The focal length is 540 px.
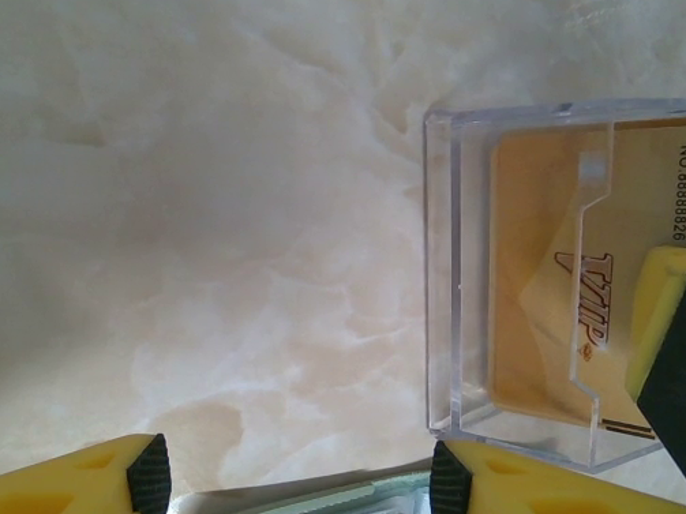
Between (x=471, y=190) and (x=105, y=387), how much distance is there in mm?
126

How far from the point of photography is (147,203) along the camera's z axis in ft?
0.378

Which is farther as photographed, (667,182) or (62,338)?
(667,182)

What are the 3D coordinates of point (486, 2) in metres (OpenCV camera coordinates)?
(0.045, -0.081, 0.175)

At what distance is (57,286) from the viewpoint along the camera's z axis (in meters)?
0.105

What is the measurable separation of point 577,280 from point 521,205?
2.9cm

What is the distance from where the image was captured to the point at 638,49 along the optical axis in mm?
236

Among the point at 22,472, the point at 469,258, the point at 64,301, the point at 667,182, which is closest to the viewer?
the point at 22,472

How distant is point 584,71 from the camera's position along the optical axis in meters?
0.213

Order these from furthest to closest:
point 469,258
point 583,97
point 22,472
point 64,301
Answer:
1. point 583,97
2. point 469,258
3. point 64,301
4. point 22,472

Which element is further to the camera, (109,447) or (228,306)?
(228,306)

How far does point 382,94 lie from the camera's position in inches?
6.02

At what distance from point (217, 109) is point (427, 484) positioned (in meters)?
0.137

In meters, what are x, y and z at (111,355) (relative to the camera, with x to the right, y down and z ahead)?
(-0.051, 0.022, 0.113)

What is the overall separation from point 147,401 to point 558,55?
0.182 metres

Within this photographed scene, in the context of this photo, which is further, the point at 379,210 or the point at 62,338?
the point at 379,210

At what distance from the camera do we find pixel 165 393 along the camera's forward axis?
0.122m

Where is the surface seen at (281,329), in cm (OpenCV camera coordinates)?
(-1.6, 1.9, 14.1)

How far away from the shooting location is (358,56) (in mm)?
146

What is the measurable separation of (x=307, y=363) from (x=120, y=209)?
65 mm

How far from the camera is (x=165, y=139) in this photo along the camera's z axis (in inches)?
4.57

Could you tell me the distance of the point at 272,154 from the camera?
5.24 inches

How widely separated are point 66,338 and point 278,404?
5.8cm
